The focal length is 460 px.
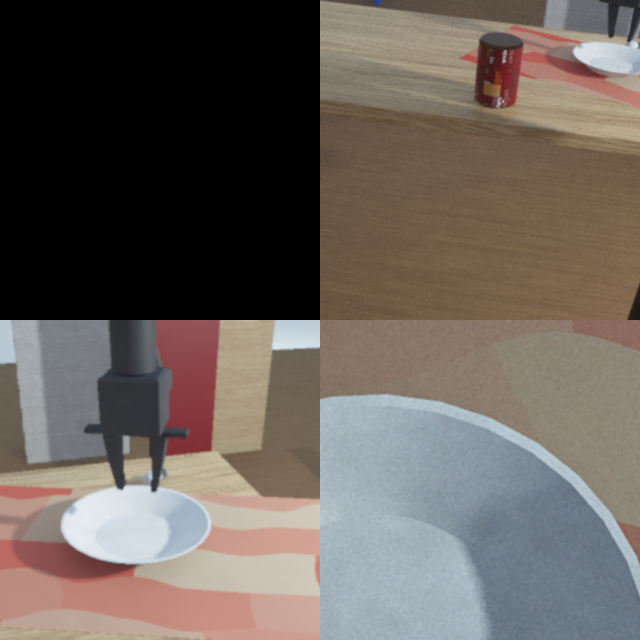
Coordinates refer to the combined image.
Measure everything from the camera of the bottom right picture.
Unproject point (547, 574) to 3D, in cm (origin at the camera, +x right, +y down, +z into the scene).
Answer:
(2.1, 3.0, 15.1)

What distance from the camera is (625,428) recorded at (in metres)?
0.162

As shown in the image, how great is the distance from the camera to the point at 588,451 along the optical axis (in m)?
0.160

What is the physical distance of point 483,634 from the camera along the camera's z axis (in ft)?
0.514

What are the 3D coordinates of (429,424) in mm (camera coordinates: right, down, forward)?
(-14, -16, 129)

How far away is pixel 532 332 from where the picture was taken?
0.153 m

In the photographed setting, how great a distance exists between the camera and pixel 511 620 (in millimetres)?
158

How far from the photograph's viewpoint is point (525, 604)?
0.156m

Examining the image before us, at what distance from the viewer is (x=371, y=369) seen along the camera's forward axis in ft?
0.477

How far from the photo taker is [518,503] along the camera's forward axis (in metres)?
0.142
